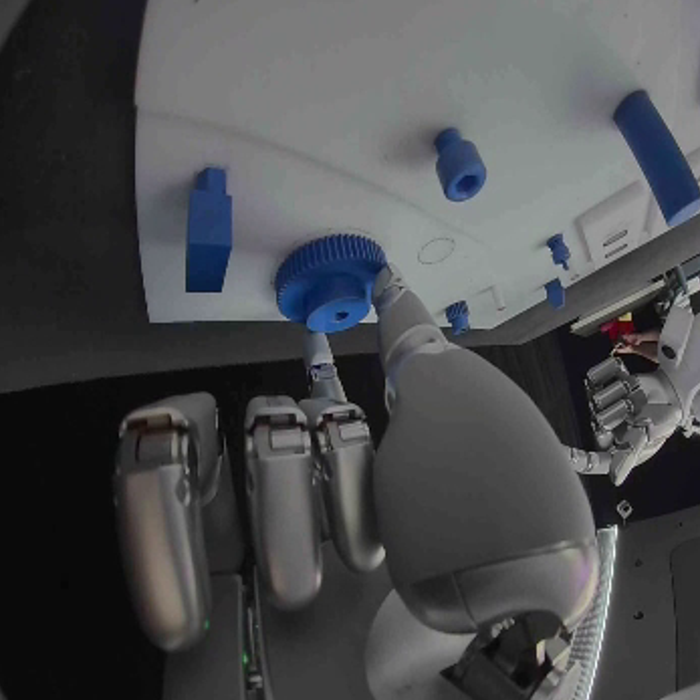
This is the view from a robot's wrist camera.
Prompt: How far off is the surface at <337, 325> from whoever took this picture? Tell me briefly.
Response: Close to 5.6 in.

Prompt: Can you tell me whether the surface at <206, 275> or the surface at <325, 113> is closer to the camera? Answer in a sentence.
Response: That would be the surface at <325, 113>.

Prompt: What's the depth to the surface at <170, 327>? Tell me briefly.
Response: Close to 6.1 in.

